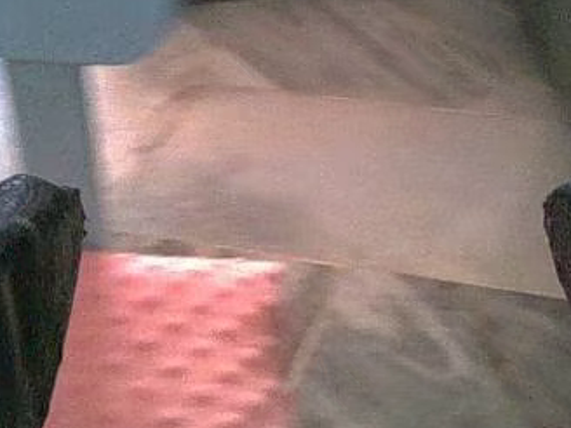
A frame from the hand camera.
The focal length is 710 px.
1. How far is the point at (x=483, y=72) away from the point at (x=199, y=147) (m)?
about 0.446 meters
2. What distance is the point at (x=199, y=107) from the camera at (m)?
about 1.013 meters
3. How much distance lies between the point at (x=65, y=240) and the point at (x=60, y=46), point to point (m)?
about 0.293 meters
4. Estimate how far from the lens the point at (x=65, y=240) is. I need it in m.
about 0.092 meters
5. From the camera's point of view, is the point at (x=483, y=72) more than 1.6 meters away? Reply YES or NO.
NO
6. Estimate depth: the point at (x=199, y=147). I need it in m.
about 0.961 meters
7. What is the distance between the point at (x=199, y=107) and the point at (x=174, y=103), measured point to point (m)?
about 0.037 meters
